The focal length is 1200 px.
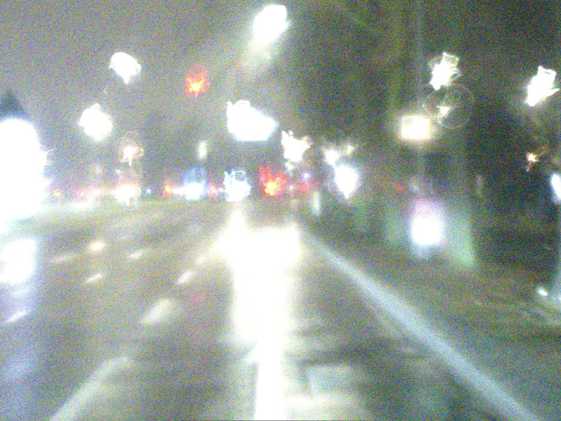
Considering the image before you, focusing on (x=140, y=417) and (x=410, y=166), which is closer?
(x=140, y=417)

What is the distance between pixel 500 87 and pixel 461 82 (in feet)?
74.6

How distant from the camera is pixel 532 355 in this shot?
32.8 feet

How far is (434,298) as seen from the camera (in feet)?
49.9

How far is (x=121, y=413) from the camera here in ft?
27.5

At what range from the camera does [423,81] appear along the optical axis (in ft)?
76.1

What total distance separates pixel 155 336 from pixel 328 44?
25149 mm

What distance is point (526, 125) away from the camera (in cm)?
4128

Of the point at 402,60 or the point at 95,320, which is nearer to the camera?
the point at 95,320

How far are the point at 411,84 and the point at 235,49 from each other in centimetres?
1324

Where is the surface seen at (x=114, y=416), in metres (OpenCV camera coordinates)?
(-1.15, 1.42, 8.31)

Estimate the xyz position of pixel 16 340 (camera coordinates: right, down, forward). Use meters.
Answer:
(-2.76, 1.35, 12.55)

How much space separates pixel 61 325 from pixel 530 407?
7069 mm

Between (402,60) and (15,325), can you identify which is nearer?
(15,325)

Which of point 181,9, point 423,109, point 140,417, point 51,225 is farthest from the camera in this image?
point 51,225

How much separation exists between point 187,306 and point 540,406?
8.44m

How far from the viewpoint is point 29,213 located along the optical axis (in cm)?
4713

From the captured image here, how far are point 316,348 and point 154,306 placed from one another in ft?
15.4

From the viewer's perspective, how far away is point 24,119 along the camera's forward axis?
47.0 metres

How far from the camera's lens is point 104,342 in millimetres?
12289

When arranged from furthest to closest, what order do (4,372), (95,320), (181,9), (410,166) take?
1. (181,9)
2. (410,166)
3. (95,320)
4. (4,372)

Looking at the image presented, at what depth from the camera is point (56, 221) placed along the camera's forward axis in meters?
49.4

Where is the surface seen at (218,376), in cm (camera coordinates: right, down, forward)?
(-53, 140, 1023)
